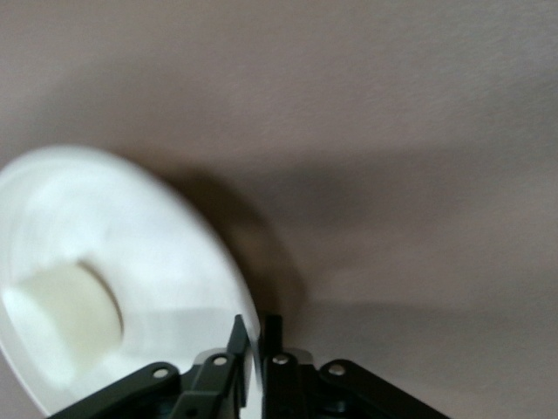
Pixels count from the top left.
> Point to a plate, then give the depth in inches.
[131, 252], 6.8 inches
